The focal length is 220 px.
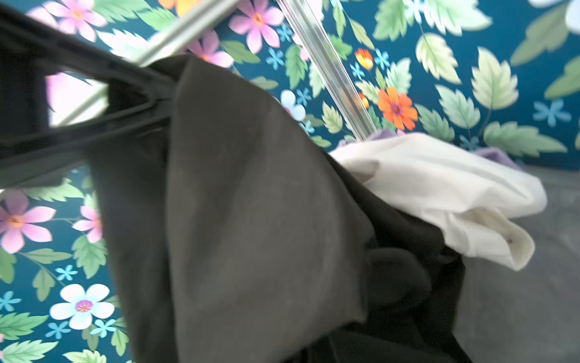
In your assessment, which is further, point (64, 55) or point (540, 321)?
point (540, 321)

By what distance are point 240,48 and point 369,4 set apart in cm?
22.7

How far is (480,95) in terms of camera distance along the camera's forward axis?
0.24m

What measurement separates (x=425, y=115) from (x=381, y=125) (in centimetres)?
11.2

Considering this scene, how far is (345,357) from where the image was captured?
0.08 metres

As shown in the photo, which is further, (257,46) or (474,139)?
(257,46)

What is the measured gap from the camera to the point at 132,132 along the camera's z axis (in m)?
0.09

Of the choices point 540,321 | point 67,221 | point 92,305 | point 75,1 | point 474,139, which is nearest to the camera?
point 540,321

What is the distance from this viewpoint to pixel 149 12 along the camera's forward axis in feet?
1.13

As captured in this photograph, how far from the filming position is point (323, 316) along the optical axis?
0.06m

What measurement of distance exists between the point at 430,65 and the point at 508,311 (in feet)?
0.85

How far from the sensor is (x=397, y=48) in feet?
0.95

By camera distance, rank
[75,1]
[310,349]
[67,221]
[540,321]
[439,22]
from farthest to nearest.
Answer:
1. [67,221]
2. [75,1]
3. [439,22]
4. [540,321]
5. [310,349]

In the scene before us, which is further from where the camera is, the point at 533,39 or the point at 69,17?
the point at 69,17

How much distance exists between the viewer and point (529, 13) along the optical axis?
6.60 inches

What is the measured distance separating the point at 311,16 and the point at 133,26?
285mm

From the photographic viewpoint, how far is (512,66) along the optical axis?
200mm

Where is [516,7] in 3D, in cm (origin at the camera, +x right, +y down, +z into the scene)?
(19.0, -13.7, 17.1)

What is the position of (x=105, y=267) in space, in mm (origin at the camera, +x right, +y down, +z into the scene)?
(-333, 145, 416)

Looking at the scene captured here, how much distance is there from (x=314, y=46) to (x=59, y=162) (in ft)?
1.37

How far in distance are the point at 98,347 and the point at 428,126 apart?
28.00 inches

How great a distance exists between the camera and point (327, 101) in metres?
0.47

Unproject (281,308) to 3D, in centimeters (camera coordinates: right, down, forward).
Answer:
(-0.2, 3.5, 6.5)
